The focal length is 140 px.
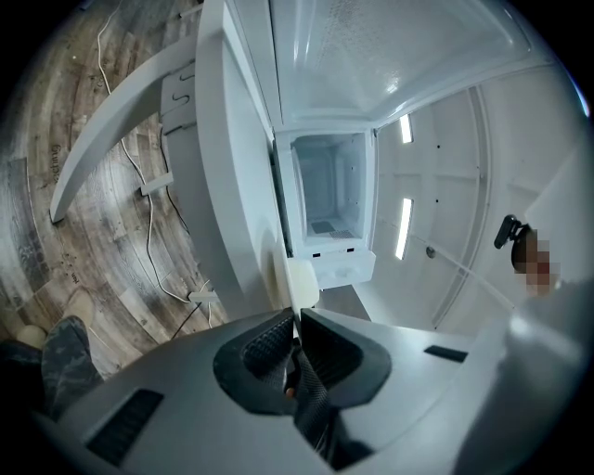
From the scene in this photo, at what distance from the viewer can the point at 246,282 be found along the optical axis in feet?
0.34

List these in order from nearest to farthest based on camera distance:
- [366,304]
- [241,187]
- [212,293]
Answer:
1. [241,187]
2. [212,293]
3. [366,304]

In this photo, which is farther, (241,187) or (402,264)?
(402,264)

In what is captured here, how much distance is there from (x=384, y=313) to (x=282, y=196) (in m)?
3.32

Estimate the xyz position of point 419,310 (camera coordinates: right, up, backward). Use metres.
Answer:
(2.716, -1.678, -2.354)

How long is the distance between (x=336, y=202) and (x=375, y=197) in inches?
9.61

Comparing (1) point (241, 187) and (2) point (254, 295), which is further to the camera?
(2) point (254, 295)

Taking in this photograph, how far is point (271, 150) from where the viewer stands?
304 millimetres

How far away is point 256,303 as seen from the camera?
116 mm

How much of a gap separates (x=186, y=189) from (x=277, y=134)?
0.816 ft

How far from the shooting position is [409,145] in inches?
98.89

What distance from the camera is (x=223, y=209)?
0.08 metres

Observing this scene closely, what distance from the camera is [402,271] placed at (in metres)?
3.19

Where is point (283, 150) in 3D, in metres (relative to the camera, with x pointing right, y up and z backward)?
(-0.034, 0.187, -0.274)

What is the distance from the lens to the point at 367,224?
1.189ft

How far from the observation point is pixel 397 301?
8.787ft

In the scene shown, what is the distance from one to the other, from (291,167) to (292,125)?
8.7cm
